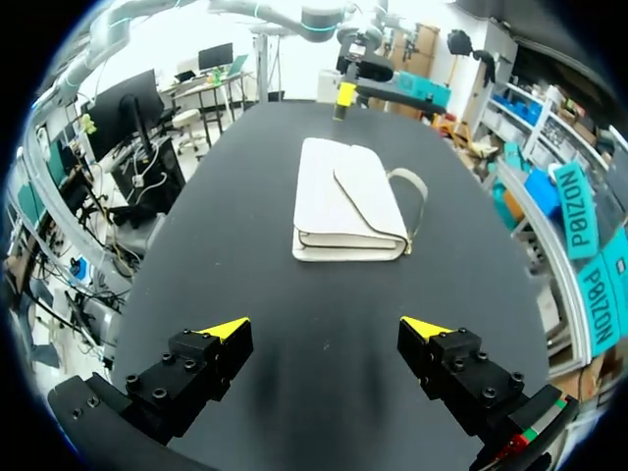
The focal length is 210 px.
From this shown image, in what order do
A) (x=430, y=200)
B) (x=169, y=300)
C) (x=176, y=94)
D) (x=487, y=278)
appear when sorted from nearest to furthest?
(x=169, y=300)
(x=487, y=278)
(x=430, y=200)
(x=176, y=94)

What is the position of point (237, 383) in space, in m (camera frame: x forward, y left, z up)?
(0.159, 0.086, -0.138)

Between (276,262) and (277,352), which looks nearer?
(277,352)

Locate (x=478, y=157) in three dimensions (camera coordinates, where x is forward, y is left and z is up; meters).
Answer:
(2.002, -2.004, 1.130)

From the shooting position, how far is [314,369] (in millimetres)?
178

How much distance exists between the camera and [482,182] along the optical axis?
177.8cm

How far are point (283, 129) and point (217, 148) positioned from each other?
176 mm

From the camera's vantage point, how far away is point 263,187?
324 mm

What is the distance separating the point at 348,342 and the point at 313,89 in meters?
3.109

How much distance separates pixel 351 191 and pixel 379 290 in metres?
0.125

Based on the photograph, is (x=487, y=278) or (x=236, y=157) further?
(x=236, y=157)

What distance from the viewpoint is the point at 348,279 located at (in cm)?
24.2

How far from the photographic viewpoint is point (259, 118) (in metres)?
0.525

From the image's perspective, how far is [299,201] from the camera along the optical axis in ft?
0.758

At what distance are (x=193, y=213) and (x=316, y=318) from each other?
9.64 inches

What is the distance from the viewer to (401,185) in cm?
36.8

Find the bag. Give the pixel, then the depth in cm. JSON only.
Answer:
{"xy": [347, 203], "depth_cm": 24.2}

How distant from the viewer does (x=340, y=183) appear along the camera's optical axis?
0.256 meters
